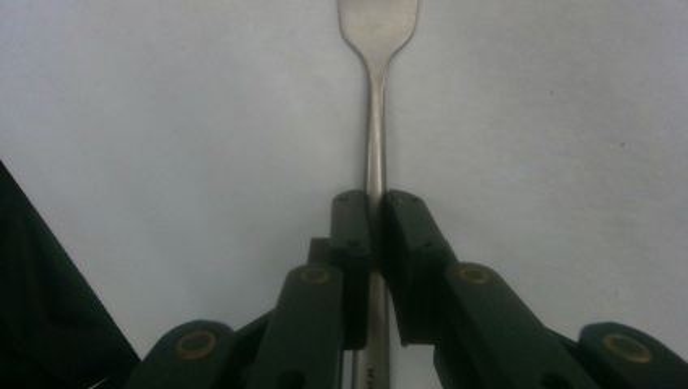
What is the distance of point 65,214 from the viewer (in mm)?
113

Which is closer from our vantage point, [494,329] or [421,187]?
[494,329]

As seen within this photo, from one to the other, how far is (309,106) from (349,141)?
0.054 ft

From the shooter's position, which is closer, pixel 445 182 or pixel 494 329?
pixel 494 329

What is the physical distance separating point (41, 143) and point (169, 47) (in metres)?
0.052

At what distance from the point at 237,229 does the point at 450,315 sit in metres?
0.073

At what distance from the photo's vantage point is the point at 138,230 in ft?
0.372

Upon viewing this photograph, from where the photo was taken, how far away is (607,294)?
11.2 centimetres

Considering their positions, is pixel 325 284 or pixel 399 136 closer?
pixel 325 284

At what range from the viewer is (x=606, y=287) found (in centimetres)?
11.2

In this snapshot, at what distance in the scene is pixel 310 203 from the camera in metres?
0.111

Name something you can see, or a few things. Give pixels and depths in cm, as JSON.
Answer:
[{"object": "fork", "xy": [374, 122], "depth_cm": 10.6}]

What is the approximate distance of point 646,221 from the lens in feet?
0.360

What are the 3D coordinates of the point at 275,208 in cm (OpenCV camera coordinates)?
(-2.2, 0.4, 11.2)

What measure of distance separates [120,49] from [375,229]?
95 mm

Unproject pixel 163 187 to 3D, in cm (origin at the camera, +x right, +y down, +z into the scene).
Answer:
(-5.7, -0.2, 11.2)

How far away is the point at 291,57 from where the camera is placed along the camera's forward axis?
0.345ft

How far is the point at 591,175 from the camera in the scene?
109 mm
